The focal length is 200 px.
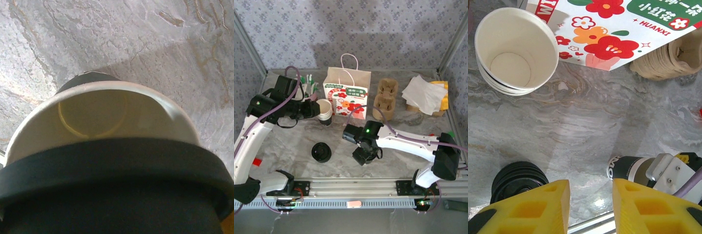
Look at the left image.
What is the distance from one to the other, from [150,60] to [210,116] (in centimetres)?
9.2

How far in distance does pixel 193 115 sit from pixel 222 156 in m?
0.07

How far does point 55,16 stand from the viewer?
0.513 ft

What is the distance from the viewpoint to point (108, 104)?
7.17 inches

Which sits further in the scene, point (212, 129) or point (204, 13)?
point (212, 129)

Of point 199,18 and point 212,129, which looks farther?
point 212,129

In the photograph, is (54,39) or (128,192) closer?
(128,192)

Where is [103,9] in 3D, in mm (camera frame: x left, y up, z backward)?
(11, 87, -161)

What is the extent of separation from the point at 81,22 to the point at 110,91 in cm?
6.2

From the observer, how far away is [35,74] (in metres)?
0.17

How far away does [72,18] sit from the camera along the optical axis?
0.16 m

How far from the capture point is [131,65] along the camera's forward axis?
0.597ft

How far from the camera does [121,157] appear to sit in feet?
0.17

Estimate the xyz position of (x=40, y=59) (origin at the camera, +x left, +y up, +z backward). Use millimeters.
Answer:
(65, 49, -166)

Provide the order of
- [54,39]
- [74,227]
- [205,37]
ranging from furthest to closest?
[205,37]
[54,39]
[74,227]

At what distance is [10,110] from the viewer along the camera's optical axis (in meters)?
0.18

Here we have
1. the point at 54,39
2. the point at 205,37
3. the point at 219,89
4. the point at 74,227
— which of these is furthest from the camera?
the point at 219,89

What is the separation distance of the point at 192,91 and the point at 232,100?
0.156 ft

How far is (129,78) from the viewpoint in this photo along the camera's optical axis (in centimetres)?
18.6

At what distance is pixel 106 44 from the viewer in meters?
0.17

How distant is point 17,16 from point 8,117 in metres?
0.09

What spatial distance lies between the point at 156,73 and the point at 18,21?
12.5 cm

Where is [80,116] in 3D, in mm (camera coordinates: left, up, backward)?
(33, 1, -181)
